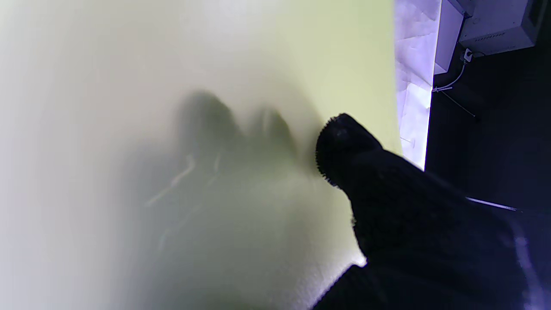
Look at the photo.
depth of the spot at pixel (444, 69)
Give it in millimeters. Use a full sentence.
From the viewpoint of this photo, the spot at pixel (444, 69) is 1683 millimeters away.
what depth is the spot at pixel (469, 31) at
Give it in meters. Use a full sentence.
The spot at pixel (469, 31) has a depth from the camera of 1.542 meters.
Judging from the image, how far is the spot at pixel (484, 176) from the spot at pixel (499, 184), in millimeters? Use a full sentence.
The 3D distance between the spot at pixel (484, 176) and the spot at pixel (499, 184) comes to 103 millimeters.
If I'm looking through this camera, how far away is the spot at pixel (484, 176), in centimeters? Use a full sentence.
The spot at pixel (484, 176) is at a depth of 177.8 centimeters.
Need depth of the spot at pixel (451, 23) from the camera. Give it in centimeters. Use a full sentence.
From the viewpoint of this photo, the spot at pixel (451, 23) is 154.7 centimeters away.
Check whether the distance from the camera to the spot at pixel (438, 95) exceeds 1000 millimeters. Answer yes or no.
Yes.
